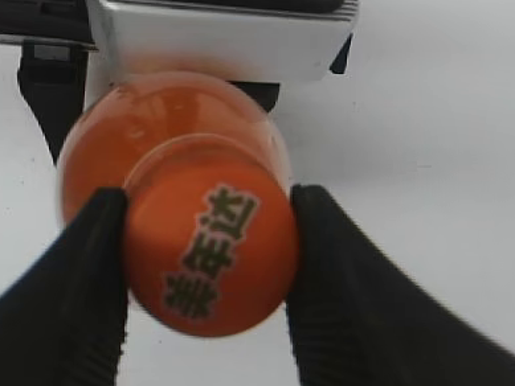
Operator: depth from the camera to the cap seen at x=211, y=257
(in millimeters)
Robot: 102
